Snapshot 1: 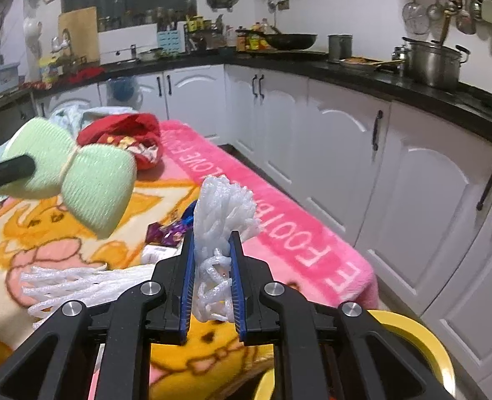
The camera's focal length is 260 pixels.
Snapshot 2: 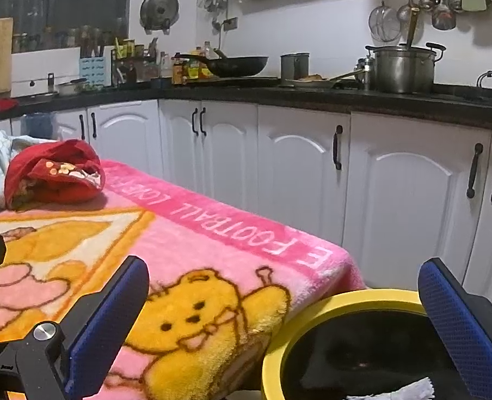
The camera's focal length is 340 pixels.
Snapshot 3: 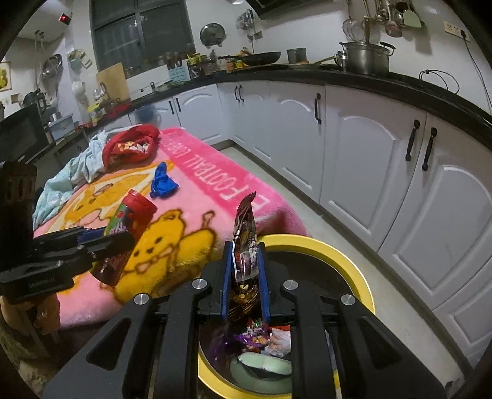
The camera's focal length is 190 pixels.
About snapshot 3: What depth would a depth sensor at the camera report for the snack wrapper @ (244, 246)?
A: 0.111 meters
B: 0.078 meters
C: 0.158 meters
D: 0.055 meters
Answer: A: 0.111 meters
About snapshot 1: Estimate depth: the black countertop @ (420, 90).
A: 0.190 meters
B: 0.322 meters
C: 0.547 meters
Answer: C: 0.547 meters
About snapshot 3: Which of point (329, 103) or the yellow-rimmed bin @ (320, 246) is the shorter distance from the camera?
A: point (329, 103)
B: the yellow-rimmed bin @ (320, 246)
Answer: B: the yellow-rimmed bin @ (320, 246)
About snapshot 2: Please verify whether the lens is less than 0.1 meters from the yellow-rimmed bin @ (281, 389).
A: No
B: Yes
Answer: A: No
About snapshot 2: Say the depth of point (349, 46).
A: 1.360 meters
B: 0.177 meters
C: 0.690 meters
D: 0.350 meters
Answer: A: 1.360 meters
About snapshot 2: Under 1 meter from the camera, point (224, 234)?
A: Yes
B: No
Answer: A: Yes
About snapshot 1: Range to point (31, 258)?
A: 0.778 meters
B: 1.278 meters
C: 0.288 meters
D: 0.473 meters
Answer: C: 0.288 meters
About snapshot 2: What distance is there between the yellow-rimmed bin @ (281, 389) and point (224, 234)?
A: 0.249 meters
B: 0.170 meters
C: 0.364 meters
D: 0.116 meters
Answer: A: 0.249 meters
